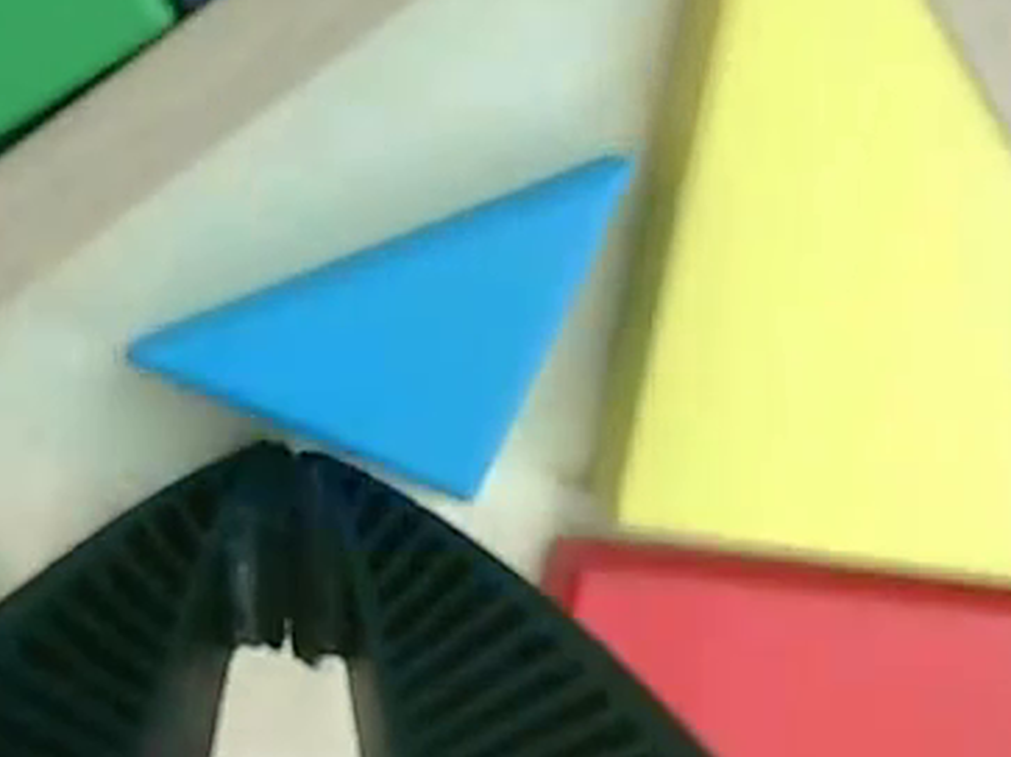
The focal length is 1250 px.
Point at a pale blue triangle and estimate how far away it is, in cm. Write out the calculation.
Pixel: (410, 338)
Edges: (377, 246), (472, 492)
Size in the image = √((472 - 377)² + (492 - 246)²) = 264 px
True size ≈ 2.4 cm
Distance = focal length · true size / size in the image = 1250 · 2.4 / 264 = 11.4 cm
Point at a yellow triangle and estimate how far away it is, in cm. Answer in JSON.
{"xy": [898, 327], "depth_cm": 11.4}
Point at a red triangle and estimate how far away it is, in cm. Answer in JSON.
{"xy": [842, 672], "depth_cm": 11.9}
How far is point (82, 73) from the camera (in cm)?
10.2
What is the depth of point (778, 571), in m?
0.119
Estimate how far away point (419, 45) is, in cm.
11.1
